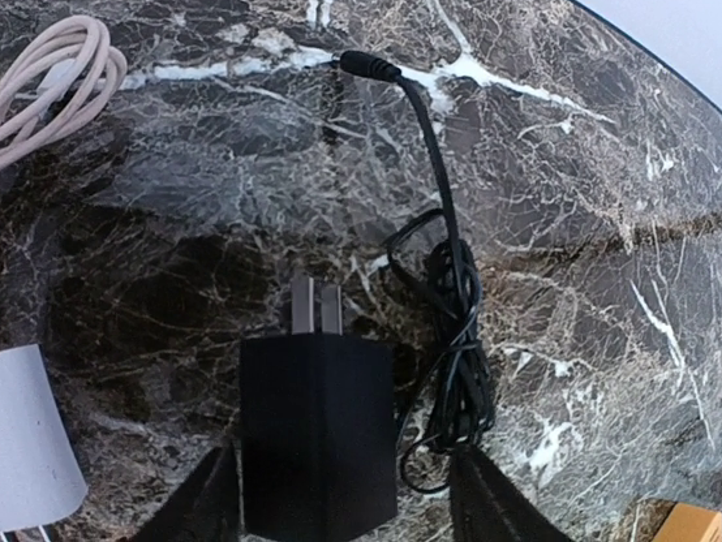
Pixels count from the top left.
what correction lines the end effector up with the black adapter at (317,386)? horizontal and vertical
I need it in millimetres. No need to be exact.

Approximately 6 millimetres left and 29 millimetres up.

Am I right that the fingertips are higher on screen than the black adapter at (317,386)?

No.

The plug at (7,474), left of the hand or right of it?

Should be left.

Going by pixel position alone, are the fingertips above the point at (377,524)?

Yes.

